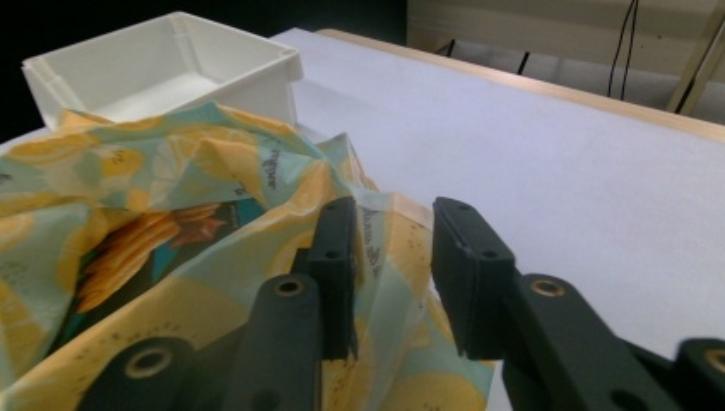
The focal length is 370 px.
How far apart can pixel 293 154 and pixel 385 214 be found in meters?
0.075

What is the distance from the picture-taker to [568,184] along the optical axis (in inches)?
10.96

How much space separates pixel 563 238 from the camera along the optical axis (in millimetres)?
243

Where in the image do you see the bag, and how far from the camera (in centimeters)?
(170,172), 19.0 centimeters

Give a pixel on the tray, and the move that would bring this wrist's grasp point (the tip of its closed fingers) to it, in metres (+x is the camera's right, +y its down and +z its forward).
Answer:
[257,76], offset (-0.098, -0.116, 0.203)

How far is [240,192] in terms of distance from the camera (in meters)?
0.189

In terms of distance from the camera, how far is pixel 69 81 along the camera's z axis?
0.448m

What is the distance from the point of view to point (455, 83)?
0.413 metres

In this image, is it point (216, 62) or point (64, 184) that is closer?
point (64, 184)

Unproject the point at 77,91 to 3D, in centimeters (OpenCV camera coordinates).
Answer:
(-35.2, -14.0, 45.7)

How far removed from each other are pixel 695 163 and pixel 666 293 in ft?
0.431

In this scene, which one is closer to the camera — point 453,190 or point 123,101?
point 453,190

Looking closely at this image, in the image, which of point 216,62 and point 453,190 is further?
point 216,62

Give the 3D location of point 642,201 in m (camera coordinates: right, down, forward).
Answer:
(0.194, -0.003, 0.256)

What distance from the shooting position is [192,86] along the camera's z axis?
508 mm

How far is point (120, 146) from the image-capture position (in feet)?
0.618

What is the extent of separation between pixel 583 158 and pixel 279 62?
26.6 cm

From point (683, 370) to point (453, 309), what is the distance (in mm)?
41

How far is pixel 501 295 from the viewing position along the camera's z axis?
0.246 feet

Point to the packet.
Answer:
[137, 245]
